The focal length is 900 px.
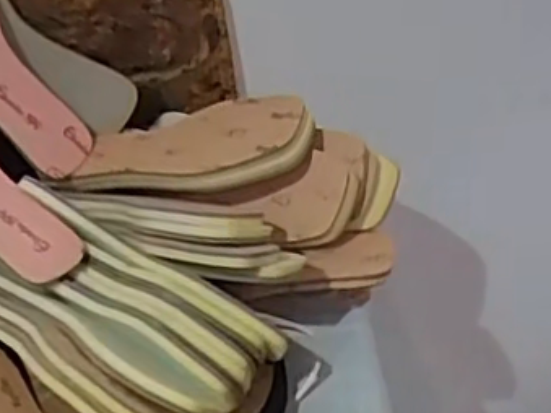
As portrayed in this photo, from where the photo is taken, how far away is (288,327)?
0.75 meters

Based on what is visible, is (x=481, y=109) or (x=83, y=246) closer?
(x=83, y=246)

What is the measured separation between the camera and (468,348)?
1.13 metres

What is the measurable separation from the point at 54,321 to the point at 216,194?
159mm

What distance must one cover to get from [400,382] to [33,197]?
2.060 ft

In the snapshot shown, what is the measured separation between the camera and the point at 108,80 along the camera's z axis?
0.78 m

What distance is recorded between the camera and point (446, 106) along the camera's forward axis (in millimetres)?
837

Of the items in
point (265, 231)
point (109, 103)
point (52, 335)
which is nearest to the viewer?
point (52, 335)

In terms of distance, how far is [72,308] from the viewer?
0.67 m

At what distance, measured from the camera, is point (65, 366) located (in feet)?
1.96

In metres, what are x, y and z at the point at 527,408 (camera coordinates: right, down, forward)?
(0.338, 0.272, 1.196)

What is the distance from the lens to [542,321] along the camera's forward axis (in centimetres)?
110.9

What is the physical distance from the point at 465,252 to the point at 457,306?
9.4 cm

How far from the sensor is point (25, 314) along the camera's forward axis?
648mm

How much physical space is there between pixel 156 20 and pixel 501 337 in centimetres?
61.0

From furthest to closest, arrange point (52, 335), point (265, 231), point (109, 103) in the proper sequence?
point (109, 103) > point (265, 231) > point (52, 335)

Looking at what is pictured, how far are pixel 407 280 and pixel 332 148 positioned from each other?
1.187ft

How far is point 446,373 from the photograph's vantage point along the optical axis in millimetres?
1162

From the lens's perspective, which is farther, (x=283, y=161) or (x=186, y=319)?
(x=283, y=161)

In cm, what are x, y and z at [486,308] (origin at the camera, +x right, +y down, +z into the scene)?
(25.9, 12.5, 109.1)

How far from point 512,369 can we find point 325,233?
1.733 feet

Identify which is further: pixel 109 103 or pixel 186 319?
pixel 109 103

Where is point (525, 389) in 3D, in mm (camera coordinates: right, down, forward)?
(331, 242, 1178)
